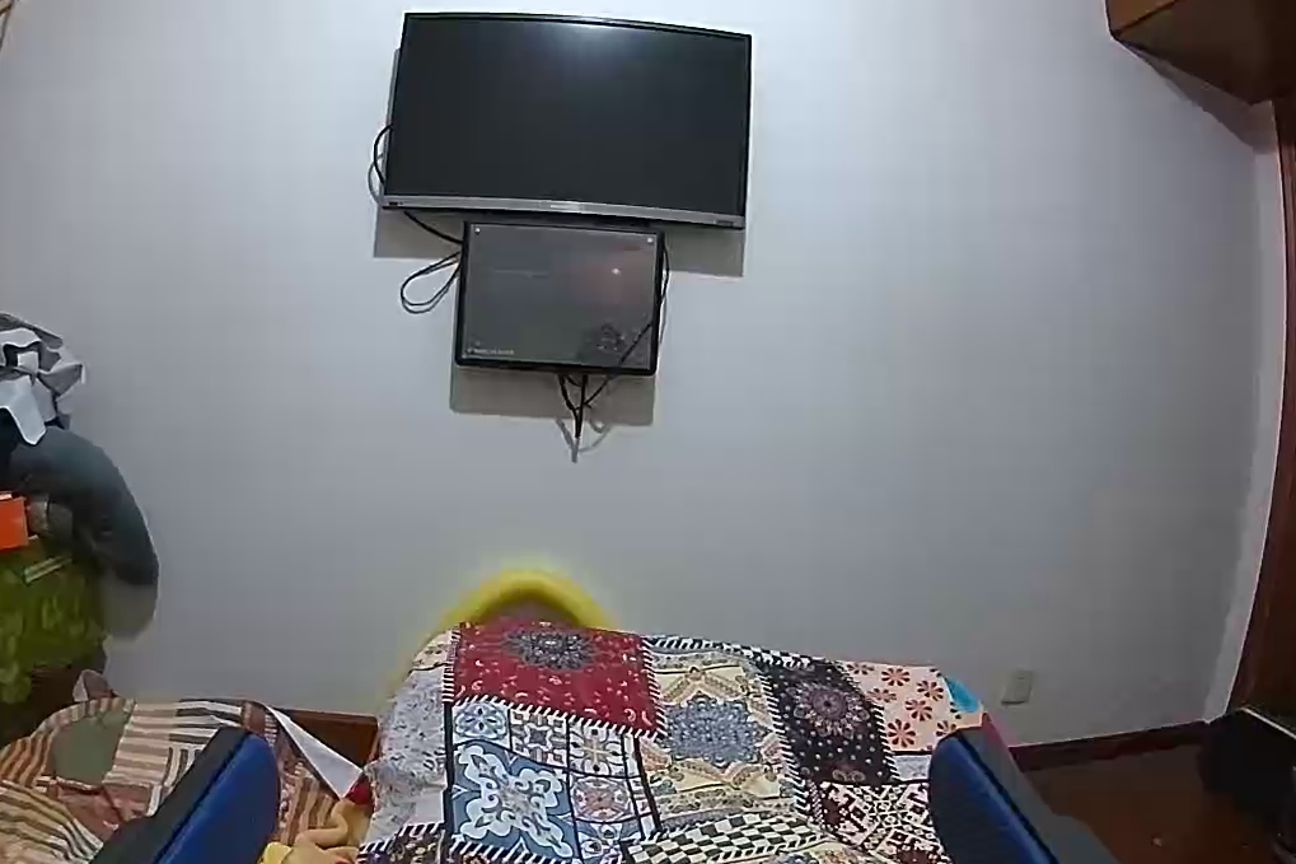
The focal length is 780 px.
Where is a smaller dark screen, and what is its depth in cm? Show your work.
Position in the image: (560, 298)
Edge pixels: (461, 292), (656, 303)
Apparent span = √((656 - 461)² + (303 - 292)²) = 195 px
Actual span ≈ 37.8 cm
Distance = focal length × actual span / apparent span = 780 × 37.8 / 195 = 151.2 cm
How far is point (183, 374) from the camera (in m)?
1.506
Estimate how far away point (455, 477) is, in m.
1.600
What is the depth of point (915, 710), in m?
0.934
